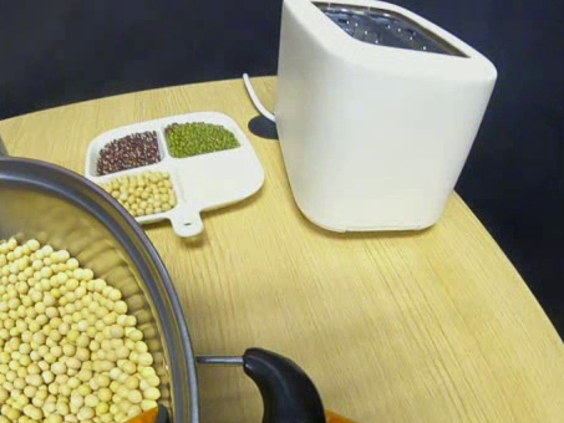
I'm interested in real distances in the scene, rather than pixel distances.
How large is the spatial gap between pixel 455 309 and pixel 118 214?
237mm

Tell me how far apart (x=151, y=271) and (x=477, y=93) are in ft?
0.762

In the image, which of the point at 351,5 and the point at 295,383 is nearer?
the point at 295,383

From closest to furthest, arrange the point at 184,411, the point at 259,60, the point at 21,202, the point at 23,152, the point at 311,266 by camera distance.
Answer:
the point at 184,411 < the point at 21,202 < the point at 311,266 < the point at 23,152 < the point at 259,60

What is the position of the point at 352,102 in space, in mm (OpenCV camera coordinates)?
(45, -77, 247)

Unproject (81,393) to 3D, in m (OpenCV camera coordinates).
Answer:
(-0.085, 0.088, 0.145)

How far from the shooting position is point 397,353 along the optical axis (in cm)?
24.0

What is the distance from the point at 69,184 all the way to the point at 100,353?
0.295 feet

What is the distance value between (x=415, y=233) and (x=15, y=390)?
312mm

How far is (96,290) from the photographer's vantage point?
0.608 ft

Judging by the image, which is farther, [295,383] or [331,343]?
[331,343]

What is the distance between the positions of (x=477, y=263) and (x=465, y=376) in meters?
0.116

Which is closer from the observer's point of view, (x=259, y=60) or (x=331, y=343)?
(x=331, y=343)

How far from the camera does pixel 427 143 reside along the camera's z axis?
270 millimetres

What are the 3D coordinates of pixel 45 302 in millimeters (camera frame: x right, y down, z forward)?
(-119, 50, 179)

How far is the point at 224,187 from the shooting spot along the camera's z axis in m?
0.343

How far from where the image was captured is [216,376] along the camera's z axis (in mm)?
219

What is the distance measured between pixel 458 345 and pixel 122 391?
0.214 meters

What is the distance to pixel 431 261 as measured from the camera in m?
0.307

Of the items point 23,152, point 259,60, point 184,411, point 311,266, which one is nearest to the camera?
point 184,411

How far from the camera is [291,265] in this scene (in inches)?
11.54

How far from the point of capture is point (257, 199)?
350 mm

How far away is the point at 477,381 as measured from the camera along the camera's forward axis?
0.225 meters
